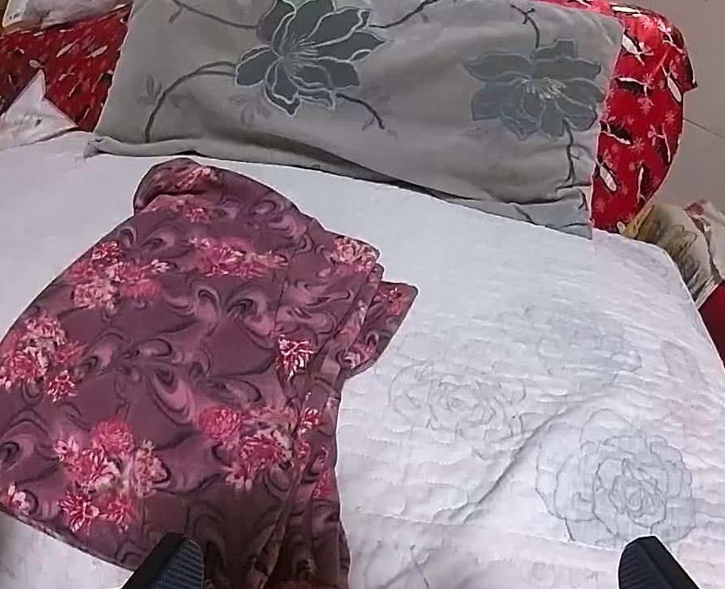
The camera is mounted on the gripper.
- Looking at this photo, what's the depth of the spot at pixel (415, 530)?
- 22.0cm.
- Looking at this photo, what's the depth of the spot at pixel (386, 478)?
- 24.4cm.
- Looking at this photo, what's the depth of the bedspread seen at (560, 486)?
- 24.4cm.
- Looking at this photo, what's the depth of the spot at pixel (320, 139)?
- 55.4cm.
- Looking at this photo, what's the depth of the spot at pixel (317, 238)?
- 35.9cm.
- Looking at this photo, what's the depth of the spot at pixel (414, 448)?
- 26.2cm.
